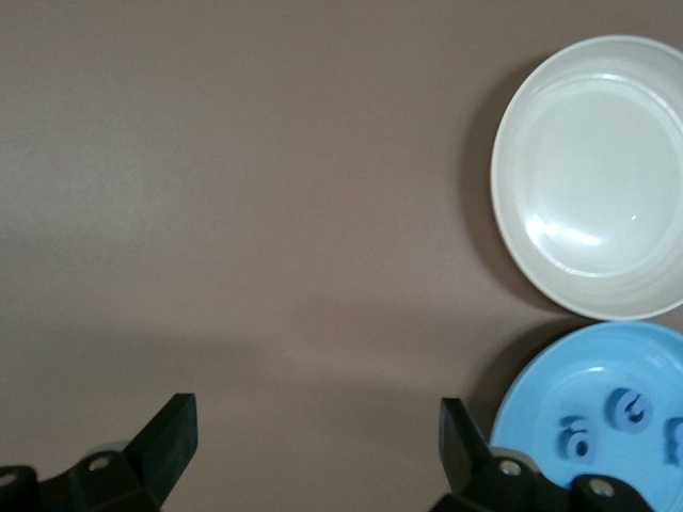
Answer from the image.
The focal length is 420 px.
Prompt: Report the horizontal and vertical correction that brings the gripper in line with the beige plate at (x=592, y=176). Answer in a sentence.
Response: Before approaching the beige plate at (x=592, y=176), the arm must first move 19.4 cm to the right and 11.2 cm up.

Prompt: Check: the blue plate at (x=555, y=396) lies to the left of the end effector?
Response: No

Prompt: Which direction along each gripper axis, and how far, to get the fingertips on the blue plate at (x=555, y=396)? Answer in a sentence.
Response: You'd move 16.4 cm to the right, 4.8 cm down and 13.1 cm forward.

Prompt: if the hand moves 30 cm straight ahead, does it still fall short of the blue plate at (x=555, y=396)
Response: No

